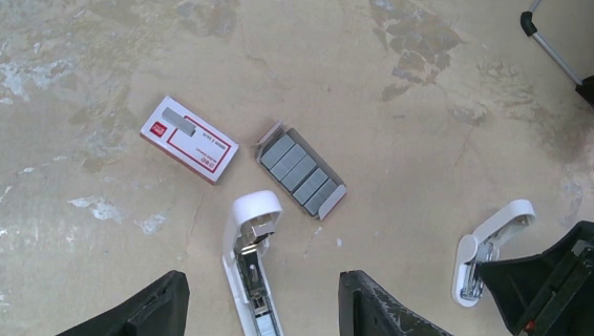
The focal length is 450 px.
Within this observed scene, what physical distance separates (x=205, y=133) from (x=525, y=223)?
0.28 meters

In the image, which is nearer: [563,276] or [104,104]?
[563,276]

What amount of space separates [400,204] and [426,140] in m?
0.07

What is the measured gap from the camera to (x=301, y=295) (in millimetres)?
372

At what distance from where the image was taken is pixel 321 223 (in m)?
0.39

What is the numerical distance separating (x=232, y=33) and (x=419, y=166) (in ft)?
0.68

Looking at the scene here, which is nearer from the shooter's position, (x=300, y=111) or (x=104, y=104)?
(x=104, y=104)

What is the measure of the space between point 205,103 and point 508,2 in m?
0.35

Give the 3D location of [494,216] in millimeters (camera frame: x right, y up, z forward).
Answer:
(179, -45, 408)

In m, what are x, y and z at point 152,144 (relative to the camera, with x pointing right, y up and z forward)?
(-0.112, 0.018, 0.350)

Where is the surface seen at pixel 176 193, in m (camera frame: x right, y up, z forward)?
(-0.095, -0.021, 0.355)

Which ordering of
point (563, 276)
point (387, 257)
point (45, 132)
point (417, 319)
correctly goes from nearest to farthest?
1. point (417, 319)
2. point (563, 276)
3. point (45, 132)
4. point (387, 257)

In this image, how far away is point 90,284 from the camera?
324 mm

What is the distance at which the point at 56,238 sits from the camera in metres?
0.32

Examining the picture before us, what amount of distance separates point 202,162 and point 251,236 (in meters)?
0.10

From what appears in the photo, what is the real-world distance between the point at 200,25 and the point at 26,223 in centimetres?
20.6

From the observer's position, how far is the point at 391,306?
108mm

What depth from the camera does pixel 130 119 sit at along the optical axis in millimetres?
354

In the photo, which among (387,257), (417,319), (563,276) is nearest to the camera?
(417,319)

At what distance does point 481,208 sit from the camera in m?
0.44

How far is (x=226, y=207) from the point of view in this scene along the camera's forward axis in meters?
0.36

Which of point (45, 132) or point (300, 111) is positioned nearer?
point (45, 132)

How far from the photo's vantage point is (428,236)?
0.42 meters
